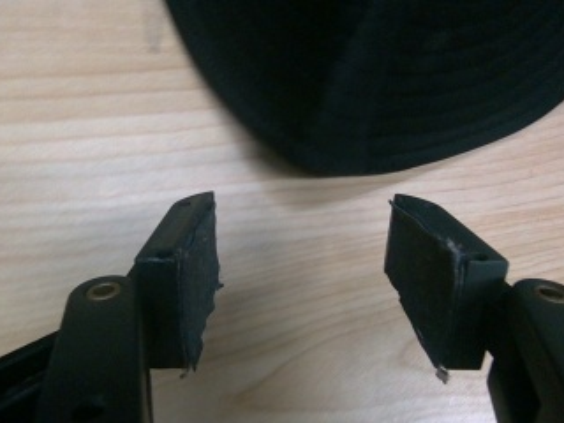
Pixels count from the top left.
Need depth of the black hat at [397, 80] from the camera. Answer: Its depth is about 14 cm.
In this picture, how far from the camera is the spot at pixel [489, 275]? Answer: Depth: 7 cm.
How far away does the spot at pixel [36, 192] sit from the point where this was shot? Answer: Roughly 14 cm.
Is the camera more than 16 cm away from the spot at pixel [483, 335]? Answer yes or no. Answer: No.
